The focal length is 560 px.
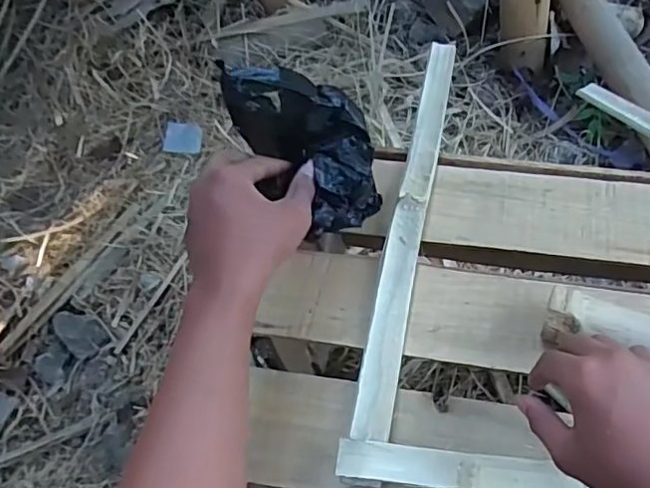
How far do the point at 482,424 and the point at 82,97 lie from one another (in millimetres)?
1075

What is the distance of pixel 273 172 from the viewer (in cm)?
49.3

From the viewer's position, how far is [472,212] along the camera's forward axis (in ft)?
1.796

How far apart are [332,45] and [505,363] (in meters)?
0.866

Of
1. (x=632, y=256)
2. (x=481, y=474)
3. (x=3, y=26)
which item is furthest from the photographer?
(x=3, y=26)

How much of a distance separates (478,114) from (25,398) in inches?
35.79

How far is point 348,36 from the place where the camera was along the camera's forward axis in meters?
1.148

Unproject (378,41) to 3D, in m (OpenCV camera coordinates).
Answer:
(0.109, -0.401, 1.106)

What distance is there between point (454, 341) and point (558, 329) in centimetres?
9.3

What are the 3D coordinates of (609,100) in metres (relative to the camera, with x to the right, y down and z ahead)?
(0.337, -0.171, 0.624)

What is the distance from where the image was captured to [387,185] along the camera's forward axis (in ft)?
1.897

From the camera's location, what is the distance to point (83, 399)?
94.2cm

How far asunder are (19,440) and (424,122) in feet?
2.573

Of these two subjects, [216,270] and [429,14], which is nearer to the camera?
[216,270]

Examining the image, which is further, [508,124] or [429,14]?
[429,14]

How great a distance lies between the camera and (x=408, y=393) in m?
0.468

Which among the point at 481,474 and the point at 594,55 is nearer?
the point at 481,474

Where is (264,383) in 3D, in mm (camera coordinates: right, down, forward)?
(-51, 122, 499)

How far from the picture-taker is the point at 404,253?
52.8cm

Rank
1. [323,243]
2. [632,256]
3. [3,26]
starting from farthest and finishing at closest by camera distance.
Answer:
[3,26], [323,243], [632,256]

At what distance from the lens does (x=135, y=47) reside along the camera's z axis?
3.840 ft

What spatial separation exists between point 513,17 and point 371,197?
638mm

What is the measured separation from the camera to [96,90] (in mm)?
1203
